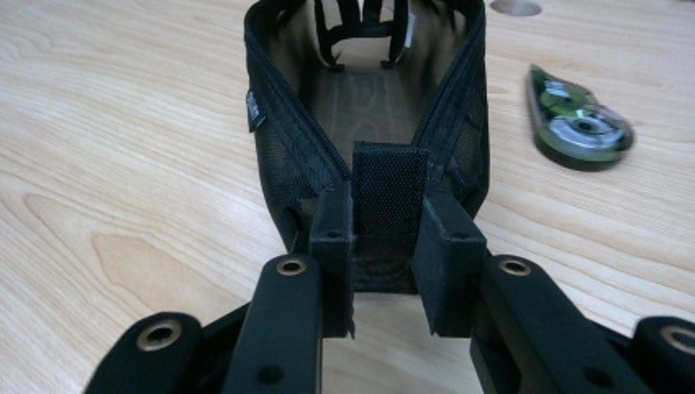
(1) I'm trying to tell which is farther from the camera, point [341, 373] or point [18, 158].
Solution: point [18, 158]
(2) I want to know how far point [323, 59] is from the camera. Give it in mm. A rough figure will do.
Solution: about 264 millimeters
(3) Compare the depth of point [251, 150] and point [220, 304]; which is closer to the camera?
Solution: point [220, 304]
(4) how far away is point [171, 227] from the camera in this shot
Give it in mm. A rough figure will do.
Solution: about 177 millimeters
